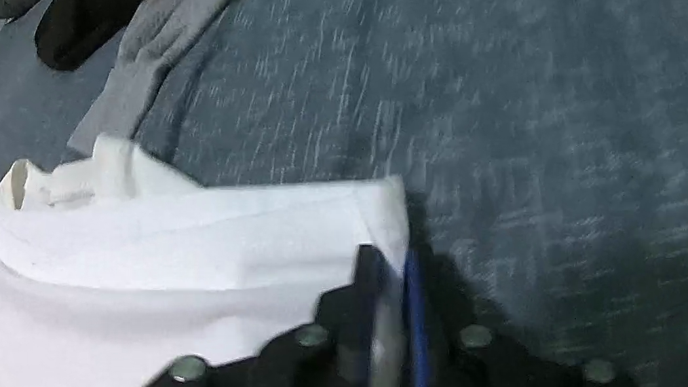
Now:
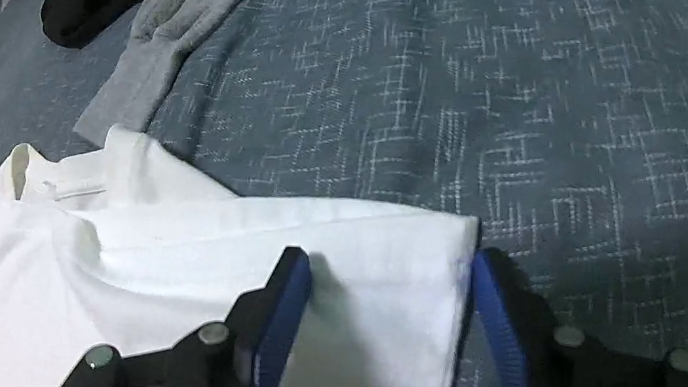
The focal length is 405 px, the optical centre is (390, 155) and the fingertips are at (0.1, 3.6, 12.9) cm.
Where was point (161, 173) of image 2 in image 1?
[142, 173]
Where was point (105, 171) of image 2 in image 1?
[93, 175]
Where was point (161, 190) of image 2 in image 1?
[142, 188]
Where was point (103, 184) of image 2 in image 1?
[92, 188]
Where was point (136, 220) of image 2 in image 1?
[120, 215]
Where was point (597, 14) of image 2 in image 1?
[530, 7]
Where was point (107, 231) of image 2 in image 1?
[94, 228]
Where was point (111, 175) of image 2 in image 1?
[98, 178]
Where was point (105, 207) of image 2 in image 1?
[94, 207]
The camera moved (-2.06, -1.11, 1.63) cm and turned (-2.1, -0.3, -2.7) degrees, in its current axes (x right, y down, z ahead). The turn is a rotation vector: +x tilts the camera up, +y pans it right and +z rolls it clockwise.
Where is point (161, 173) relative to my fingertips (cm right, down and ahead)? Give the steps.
Same point in image 1: (142, 173)
Lens distortion: too large to triangulate
Estimated depth: about 14.9 cm
Right of the camera: about -9.5 cm
Down from the camera: about 0.7 cm
From the fingertips = (right, down, depth) - fingertips = (-9.5, 0.7, 14.9) - (0.1, 3.6, 12.9) = (-9.6, -2.9, 2.0) cm
Between the fingers? no
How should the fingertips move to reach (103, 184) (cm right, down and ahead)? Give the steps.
Same point in image 1: (92, 188)
Lens distortion: too large to triangulate
Estimated depth: about 16.1 cm
Right of the camera: about -14.1 cm
Down from the camera: about 1.4 cm
From the fingertips = (right, down, depth) - fingertips = (-14.1, 1.4, 16.1) - (0.1, 3.6, 12.9) = (-14.2, -2.2, 3.2) cm
Between the fingers? no
